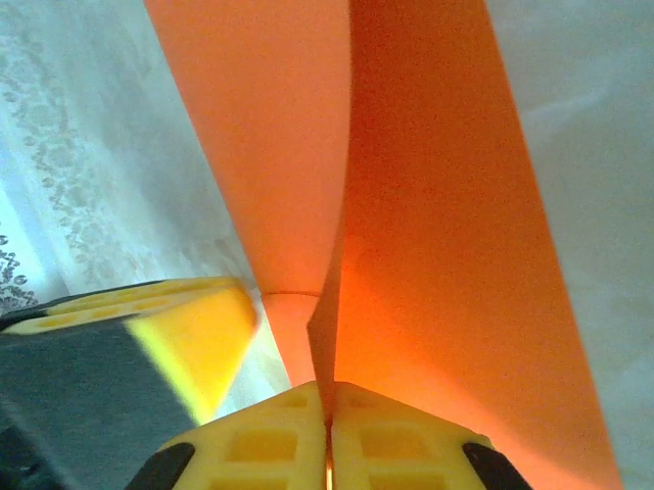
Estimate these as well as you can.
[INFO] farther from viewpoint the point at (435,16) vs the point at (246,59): point at (246,59)
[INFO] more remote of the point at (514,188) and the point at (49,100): point at (49,100)
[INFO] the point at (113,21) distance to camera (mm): 148
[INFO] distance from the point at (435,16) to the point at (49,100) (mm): 281
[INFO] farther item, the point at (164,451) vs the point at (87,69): point at (87,69)
